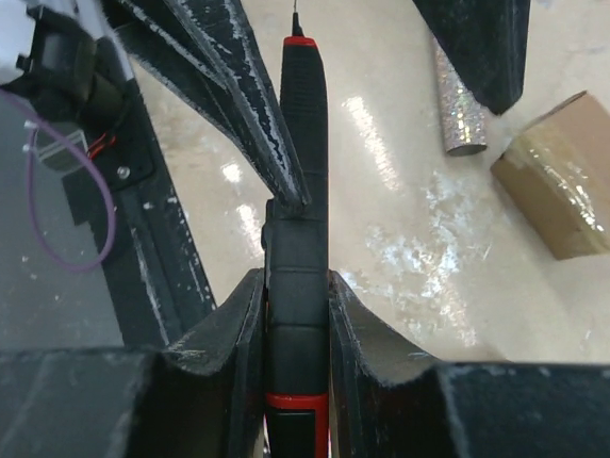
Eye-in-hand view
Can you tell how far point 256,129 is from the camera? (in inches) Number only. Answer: 3.9
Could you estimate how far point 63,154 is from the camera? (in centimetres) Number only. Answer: 50.7
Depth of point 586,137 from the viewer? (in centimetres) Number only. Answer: 31.7
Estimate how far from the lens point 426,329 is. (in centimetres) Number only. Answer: 41.1
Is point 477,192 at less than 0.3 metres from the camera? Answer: Nope.
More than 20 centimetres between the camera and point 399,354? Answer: Nope.
